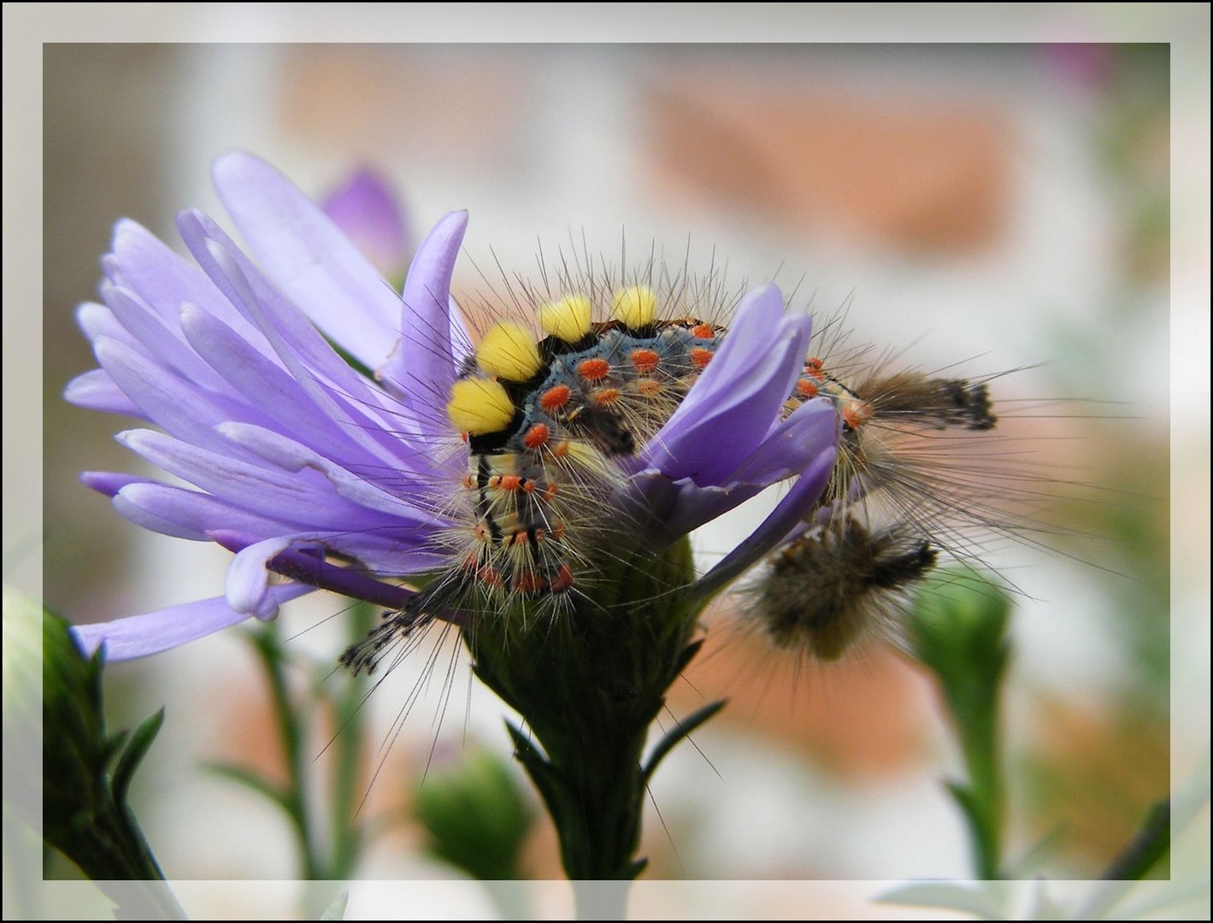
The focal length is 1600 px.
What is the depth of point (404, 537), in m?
0.060
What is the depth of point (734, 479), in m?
0.058
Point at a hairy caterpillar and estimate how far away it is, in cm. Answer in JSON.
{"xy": [619, 405], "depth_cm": 5.9}
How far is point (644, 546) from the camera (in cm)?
5.8
